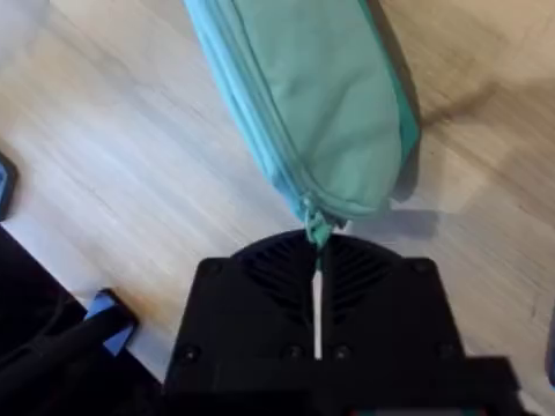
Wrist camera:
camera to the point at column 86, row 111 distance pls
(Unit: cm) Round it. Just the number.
35

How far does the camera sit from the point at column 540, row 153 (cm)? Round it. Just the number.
21

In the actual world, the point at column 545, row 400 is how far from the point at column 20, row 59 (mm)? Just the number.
463

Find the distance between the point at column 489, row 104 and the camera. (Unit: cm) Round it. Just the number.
22

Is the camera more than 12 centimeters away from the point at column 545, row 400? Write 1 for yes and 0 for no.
1

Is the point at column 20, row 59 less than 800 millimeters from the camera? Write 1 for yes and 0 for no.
1

